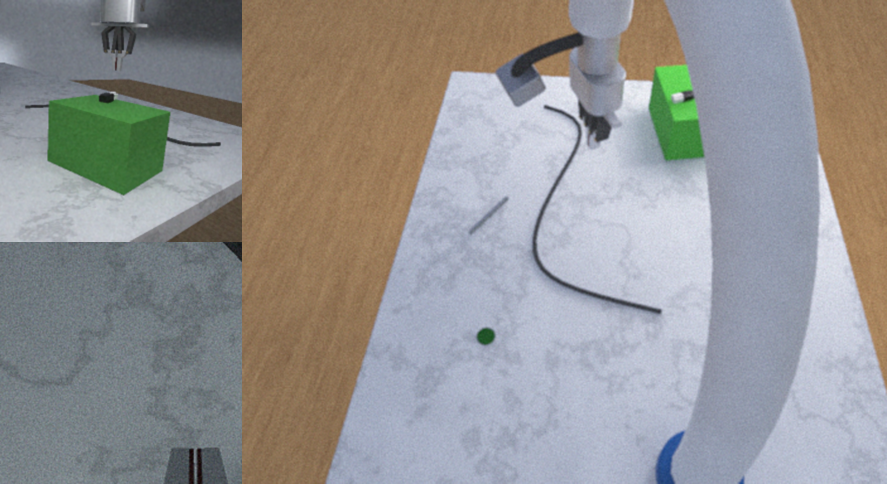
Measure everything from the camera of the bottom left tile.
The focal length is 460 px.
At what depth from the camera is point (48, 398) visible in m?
0.271

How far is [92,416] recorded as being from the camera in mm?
273

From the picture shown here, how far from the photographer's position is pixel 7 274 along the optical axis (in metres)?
0.244

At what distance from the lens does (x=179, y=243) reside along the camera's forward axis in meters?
0.228

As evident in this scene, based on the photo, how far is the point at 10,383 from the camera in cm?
27.0
